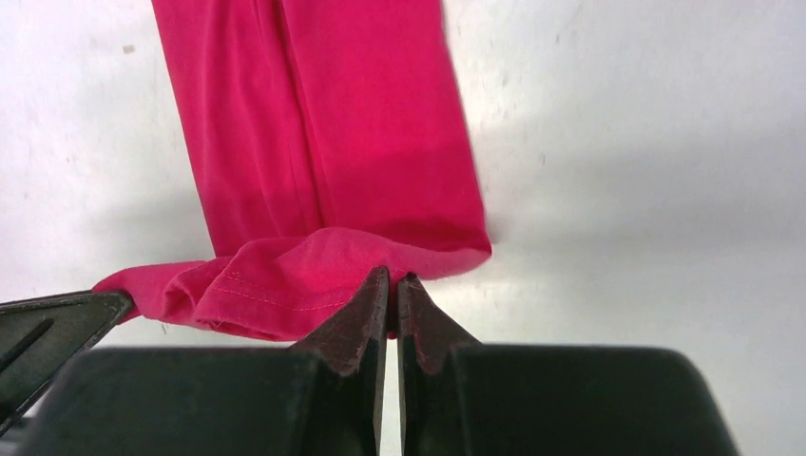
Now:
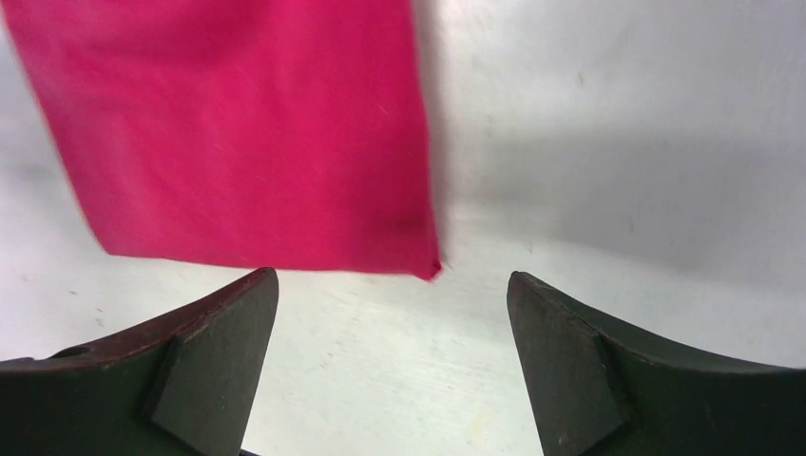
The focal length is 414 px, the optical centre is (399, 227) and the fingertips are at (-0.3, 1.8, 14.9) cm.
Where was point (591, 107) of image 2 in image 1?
[564, 63]
